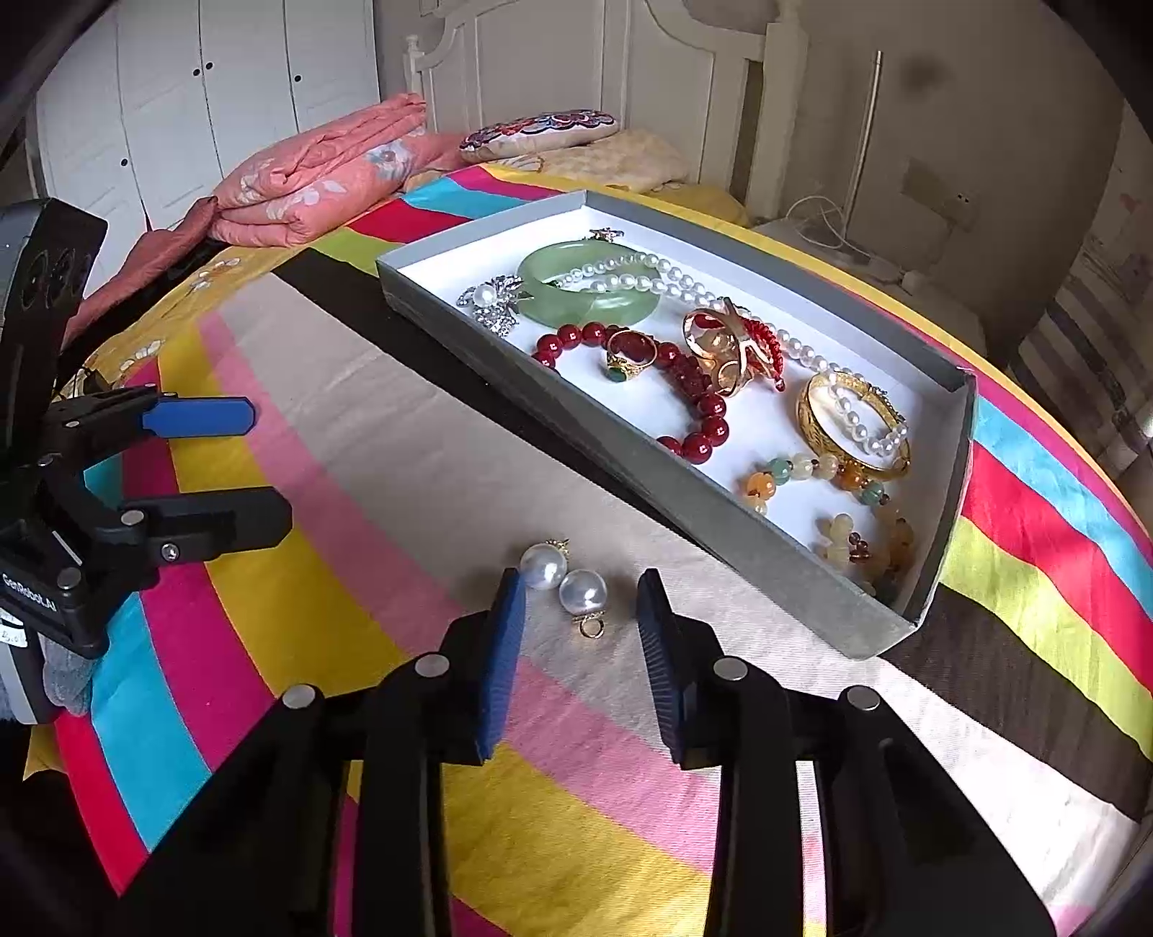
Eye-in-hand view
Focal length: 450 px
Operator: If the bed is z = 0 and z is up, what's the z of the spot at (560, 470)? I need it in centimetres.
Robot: 0.0 cm
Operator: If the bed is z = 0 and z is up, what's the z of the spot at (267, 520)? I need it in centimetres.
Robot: 3.6 cm
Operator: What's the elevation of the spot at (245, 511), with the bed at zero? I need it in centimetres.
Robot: 4.3 cm
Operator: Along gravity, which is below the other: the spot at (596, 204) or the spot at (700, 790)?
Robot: The spot at (700, 790)
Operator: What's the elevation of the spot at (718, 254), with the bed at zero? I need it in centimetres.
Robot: 1.6 cm
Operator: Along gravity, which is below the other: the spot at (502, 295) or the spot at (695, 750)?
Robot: The spot at (502, 295)
